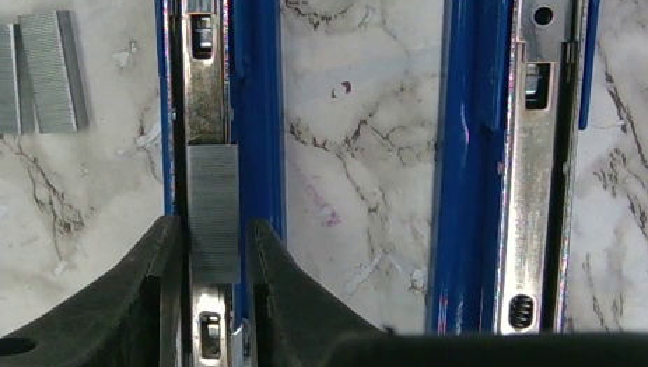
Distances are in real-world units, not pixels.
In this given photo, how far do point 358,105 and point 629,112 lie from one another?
0.231 feet

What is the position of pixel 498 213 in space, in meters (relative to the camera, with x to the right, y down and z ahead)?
(0.041, 0.007, 0.152)

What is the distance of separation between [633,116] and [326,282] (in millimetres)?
95

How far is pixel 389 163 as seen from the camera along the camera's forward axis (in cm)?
17.7

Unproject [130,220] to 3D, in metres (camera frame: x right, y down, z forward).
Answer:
(-0.060, 0.012, 0.184)

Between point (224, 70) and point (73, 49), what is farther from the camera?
point (73, 49)

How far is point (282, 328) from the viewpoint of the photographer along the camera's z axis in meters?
0.081

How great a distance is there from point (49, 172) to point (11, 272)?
1.53 inches

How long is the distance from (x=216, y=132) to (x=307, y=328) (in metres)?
0.076

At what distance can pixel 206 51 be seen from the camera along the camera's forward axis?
0.142 m

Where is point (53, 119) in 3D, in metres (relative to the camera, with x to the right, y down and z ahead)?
(-0.079, -0.019, 0.169)

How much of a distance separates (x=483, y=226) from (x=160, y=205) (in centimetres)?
9.3

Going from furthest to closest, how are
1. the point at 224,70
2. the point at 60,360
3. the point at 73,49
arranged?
1. the point at 73,49
2. the point at 224,70
3. the point at 60,360

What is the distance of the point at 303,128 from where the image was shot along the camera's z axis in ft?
0.573

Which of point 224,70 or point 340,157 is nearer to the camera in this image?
point 224,70

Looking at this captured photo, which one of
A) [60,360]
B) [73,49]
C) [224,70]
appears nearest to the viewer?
[60,360]

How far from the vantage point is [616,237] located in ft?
0.594

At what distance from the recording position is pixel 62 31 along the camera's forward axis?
16.4 cm

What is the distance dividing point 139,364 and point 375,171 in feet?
0.352

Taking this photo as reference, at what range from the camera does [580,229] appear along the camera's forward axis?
0.593 feet

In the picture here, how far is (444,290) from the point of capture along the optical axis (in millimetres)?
179

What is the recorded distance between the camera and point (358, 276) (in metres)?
0.187
